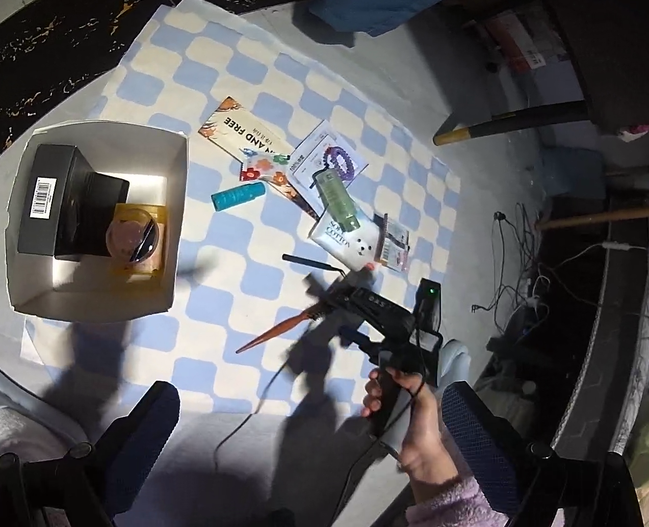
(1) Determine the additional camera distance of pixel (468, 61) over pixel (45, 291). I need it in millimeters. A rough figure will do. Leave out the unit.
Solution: 452
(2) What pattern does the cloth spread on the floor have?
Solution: Blue and cream checks
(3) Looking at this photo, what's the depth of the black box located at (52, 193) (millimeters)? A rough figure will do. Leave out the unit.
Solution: 164
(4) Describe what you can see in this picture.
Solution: A hand holds a black gripper device with cables over a checked cloth on the floor, where small packets, a green bottle and a teal tube lie near an open white box, with a tangle of cords off to the right.
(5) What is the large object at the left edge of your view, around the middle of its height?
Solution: It is an open white box with a few items inside.
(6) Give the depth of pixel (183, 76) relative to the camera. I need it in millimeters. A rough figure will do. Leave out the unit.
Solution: 315
